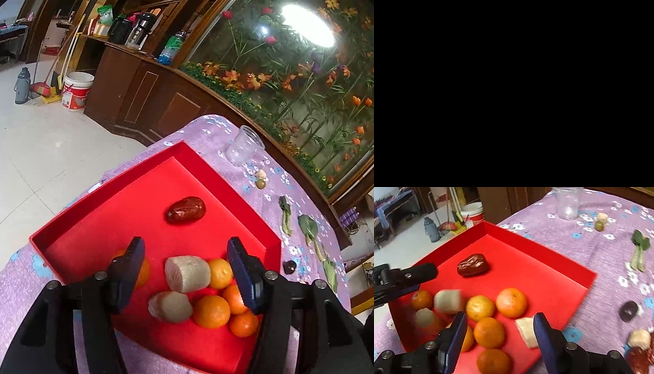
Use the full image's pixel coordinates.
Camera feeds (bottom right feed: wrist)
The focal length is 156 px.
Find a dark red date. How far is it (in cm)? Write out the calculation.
Pixel: (473, 264)
Edges: (458, 273), (486, 260)
Apparent span = sqrt((486 - 458)^2 + (273 - 260)^2) = 31 px
Actual span: about 4.8 cm
Distance from the camera = focal length * actual span / apparent span = 156 * 4.8 / 31 = 24.2 cm
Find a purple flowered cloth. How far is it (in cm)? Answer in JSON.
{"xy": [603, 252], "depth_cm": 24.3}
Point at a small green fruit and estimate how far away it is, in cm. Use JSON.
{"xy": [599, 226], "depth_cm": 28.3}
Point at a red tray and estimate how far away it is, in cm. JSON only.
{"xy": [572, 275], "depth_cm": 20.6}
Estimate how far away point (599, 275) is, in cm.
21.0
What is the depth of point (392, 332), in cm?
19.5
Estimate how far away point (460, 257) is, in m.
0.282
